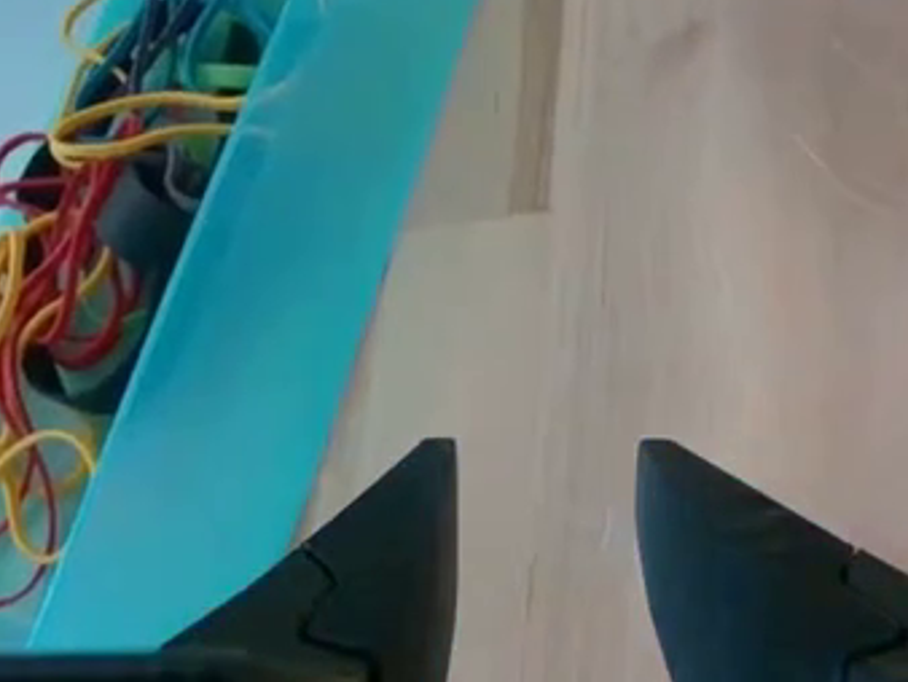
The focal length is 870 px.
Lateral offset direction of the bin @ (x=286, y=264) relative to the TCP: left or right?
left
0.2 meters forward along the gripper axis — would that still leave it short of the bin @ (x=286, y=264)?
no
